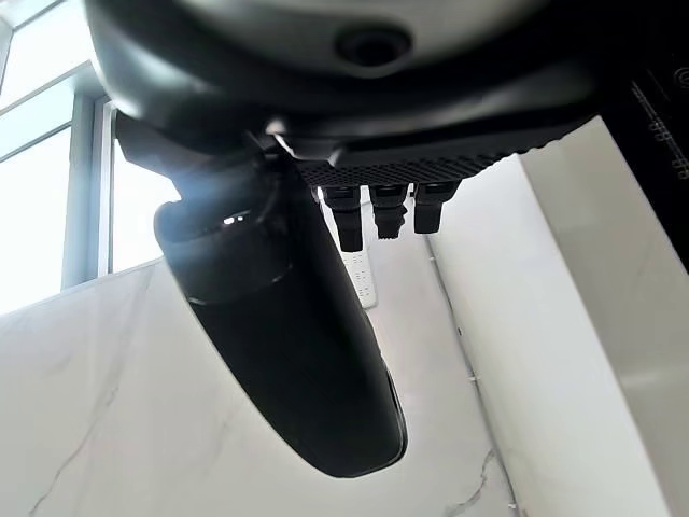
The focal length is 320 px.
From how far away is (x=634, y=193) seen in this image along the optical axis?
0.447ft

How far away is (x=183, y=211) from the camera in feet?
0.196

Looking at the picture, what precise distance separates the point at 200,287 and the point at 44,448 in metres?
1.127

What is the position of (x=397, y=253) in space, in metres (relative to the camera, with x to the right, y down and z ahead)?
(0.117, -0.034, 0.697)

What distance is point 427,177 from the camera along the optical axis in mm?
82

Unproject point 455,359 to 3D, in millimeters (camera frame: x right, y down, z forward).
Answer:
(209, 167, 604)

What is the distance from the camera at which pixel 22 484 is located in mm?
795

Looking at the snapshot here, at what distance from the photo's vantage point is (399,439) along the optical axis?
0.088m

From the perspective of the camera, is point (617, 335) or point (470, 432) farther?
point (470, 432)

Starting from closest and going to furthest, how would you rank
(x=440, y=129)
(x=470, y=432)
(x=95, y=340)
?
(x=440, y=129) < (x=470, y=432) < (x=95, y=340)

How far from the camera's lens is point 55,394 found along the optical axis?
83.7 centimetres

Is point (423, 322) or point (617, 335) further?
point (423, 322)

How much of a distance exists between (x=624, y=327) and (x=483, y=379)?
19.50 inches

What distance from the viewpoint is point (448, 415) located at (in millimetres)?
580

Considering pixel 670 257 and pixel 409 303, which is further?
pixel 409 303

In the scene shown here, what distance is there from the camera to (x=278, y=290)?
6.3 cm

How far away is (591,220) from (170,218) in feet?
0.531

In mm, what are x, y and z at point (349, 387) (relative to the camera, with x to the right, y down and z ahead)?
(1, 27, 74)

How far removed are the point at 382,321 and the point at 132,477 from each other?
64.8 centimetres

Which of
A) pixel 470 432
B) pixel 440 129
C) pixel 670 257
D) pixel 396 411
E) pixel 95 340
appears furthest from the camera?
pixel 95 340

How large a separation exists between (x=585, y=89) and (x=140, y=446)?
936 mm

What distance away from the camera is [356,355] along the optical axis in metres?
0.073

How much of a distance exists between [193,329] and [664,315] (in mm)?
816
